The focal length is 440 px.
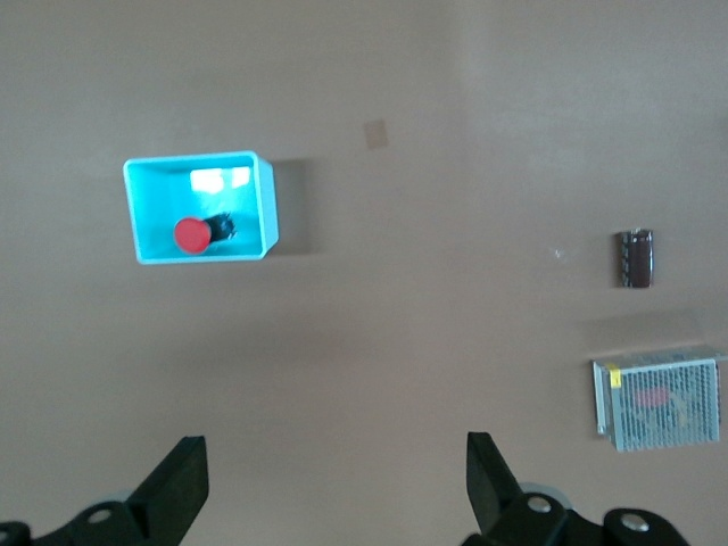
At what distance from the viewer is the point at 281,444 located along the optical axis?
0.581m

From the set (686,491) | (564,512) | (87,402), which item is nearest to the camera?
(564,512)

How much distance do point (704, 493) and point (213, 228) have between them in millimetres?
665

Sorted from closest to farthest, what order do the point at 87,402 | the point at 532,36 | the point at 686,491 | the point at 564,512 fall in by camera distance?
1. the point at 564,512
2. the point at 532,36
3. the point at 686,491
4. the point at 87,402

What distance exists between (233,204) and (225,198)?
12mm

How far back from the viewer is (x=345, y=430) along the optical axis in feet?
1.863

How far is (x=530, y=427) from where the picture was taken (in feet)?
1.783

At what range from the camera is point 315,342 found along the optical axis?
548mm

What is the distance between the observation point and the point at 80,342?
58.0 centimetres

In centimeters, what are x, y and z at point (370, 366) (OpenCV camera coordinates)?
(0.3, 11.0, 54.8)

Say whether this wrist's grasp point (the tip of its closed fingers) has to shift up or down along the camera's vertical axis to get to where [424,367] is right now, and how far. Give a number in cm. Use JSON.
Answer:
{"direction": "down", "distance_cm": 4.8}

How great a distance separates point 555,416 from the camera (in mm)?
538

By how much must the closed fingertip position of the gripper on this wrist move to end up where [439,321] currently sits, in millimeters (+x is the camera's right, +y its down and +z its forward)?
(96, -10, 364)

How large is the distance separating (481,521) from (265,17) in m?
0.520

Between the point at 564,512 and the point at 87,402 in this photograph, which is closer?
the point at 564,512

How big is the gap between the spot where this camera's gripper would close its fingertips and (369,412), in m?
0.410

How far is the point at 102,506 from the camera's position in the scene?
10.6 cm

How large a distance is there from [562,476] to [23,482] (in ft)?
2.453

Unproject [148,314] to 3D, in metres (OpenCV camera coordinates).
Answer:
(-0.281, 0.047, 0.563)

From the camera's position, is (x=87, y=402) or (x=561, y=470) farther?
(x=87, y=402)

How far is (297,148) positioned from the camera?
0.504 metres

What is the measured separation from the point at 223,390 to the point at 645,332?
1.712ft

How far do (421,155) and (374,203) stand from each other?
7.4cm

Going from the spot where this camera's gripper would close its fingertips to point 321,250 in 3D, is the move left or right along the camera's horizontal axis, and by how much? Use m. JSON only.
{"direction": "left", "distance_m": 0.045}

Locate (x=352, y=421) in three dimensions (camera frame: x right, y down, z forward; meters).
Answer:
(-0.020, 0.184, 0.564)

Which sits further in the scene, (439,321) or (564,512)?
(439,321)

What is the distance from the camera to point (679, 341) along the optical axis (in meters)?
0.506
